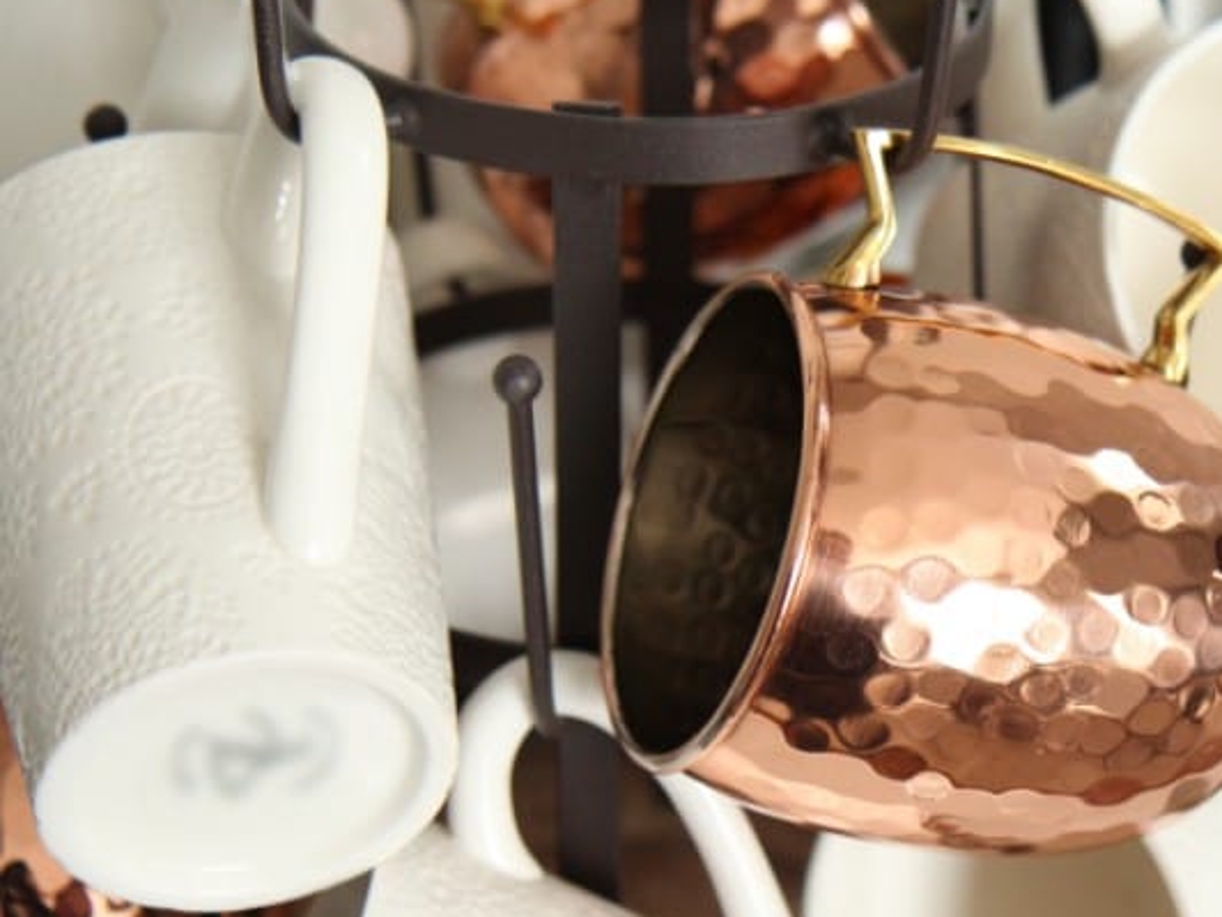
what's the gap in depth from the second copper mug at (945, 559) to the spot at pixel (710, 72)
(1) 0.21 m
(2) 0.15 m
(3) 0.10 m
2
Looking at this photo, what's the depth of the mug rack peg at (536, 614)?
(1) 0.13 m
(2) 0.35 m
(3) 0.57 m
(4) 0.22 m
3
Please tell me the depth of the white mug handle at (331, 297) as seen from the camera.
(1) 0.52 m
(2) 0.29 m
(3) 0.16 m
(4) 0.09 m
1
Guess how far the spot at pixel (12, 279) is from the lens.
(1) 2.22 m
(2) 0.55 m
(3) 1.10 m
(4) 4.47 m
2
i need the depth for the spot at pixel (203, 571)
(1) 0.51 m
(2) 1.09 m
1
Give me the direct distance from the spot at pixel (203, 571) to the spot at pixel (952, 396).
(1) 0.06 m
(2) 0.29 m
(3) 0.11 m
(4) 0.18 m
3
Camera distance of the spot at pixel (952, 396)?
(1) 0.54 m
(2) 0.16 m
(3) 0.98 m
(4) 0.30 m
1
